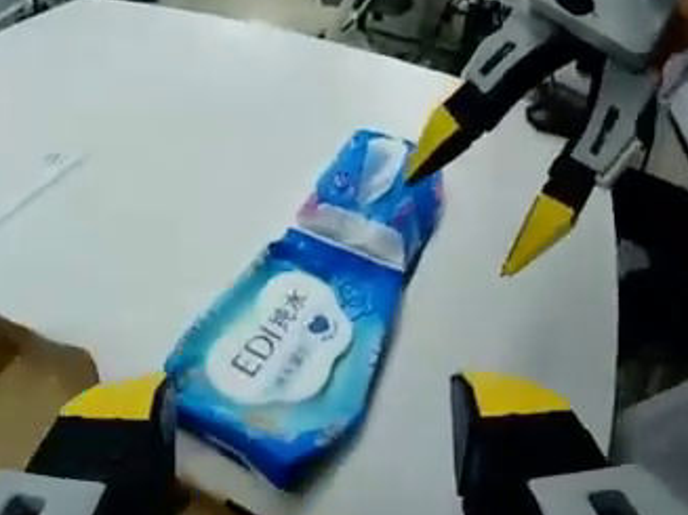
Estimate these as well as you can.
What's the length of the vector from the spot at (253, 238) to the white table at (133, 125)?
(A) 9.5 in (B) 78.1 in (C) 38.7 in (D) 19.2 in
A
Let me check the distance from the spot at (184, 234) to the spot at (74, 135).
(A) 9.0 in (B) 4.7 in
A
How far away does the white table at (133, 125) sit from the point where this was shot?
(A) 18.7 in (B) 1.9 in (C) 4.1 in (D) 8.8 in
A
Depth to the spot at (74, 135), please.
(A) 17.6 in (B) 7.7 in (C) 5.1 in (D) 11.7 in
A
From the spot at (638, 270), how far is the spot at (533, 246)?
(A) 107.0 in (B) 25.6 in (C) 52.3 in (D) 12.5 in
B
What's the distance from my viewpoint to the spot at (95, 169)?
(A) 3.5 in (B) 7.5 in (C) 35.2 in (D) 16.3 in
D
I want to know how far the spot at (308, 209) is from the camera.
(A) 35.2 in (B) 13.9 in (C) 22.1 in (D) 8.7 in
B
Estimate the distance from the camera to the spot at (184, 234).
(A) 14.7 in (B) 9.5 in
A
